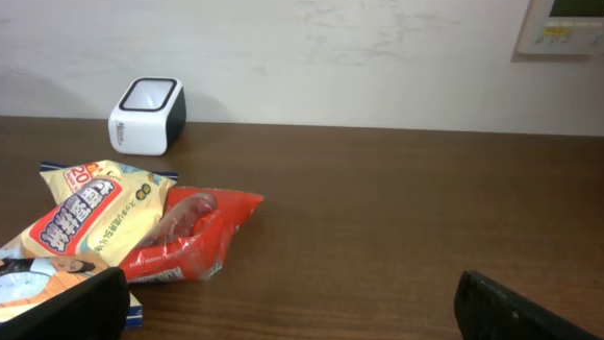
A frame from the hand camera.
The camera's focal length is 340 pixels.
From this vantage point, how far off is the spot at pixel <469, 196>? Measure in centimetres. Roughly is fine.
Approximately 44 centimeters.
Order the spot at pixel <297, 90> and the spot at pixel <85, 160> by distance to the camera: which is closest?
That would be the spot at pixel <85, 160>.
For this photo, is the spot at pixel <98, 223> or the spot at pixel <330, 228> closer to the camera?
The spot at pixel <98, 223> is nearer the lens.
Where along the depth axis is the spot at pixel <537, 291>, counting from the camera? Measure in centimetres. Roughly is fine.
Looks like 31 centimeters.
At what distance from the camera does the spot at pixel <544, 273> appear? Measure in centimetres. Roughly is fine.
The depth is 33 centimeters.
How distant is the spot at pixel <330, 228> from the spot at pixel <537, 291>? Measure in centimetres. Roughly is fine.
approx 20 centimeters
